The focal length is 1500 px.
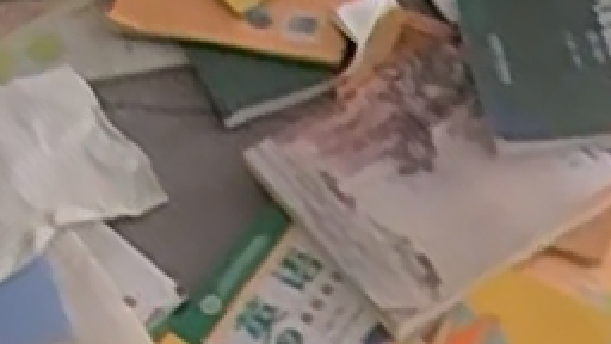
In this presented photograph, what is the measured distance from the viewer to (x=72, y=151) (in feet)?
3.847

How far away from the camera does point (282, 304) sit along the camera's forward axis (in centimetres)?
106.3

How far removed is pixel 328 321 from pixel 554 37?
293 millimetres

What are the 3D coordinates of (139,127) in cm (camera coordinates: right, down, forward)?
(-12.7, -3.4, 115.8)

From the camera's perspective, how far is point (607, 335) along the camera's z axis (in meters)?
1.031

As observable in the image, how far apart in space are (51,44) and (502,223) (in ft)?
1.313

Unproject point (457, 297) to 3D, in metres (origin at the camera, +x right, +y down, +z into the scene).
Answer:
(0.106, 0.087, 1.052)

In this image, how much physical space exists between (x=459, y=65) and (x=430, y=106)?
0.045 metres

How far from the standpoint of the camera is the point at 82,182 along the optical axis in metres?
1.136

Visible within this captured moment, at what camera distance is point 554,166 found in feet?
3.629

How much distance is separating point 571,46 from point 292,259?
277 mm

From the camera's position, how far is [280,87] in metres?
1.172

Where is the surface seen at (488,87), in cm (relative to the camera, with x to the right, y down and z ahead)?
(14.0, -6.5, 114.5)

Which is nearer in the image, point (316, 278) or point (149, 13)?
point (316, 278)

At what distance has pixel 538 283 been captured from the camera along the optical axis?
105.7 centimetres

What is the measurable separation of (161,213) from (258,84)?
0.127 meters

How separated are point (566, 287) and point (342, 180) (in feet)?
0.600

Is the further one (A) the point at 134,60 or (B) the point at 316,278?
(A) the point at 134,60

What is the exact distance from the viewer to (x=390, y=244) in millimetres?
1073

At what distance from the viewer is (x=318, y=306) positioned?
1.057m
